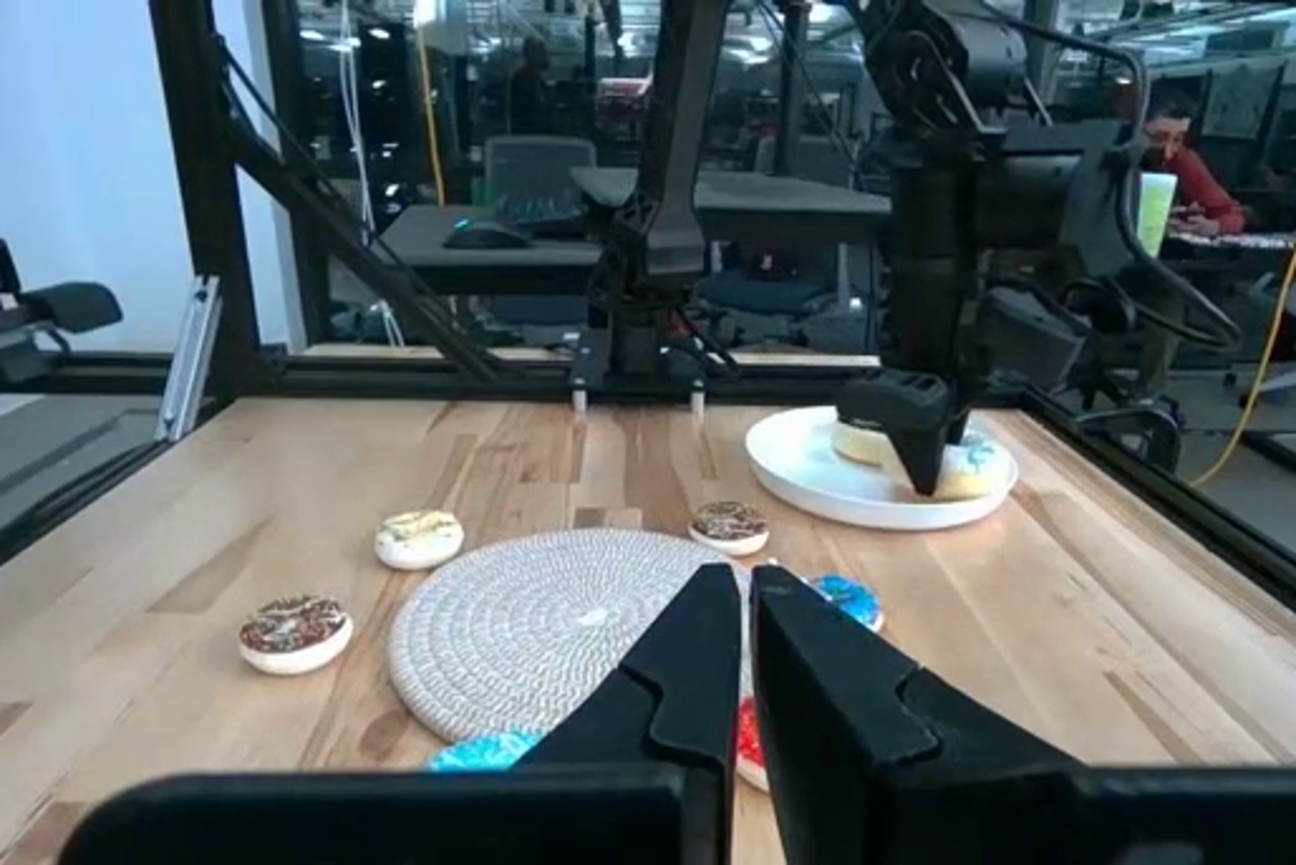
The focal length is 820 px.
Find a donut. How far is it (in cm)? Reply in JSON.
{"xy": [296, 631], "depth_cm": 38.1}
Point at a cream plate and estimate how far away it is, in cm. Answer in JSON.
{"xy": [818, 480], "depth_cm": 56.5}
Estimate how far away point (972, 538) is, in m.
0.526
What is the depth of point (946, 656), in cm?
40.6
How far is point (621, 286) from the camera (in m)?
0.710
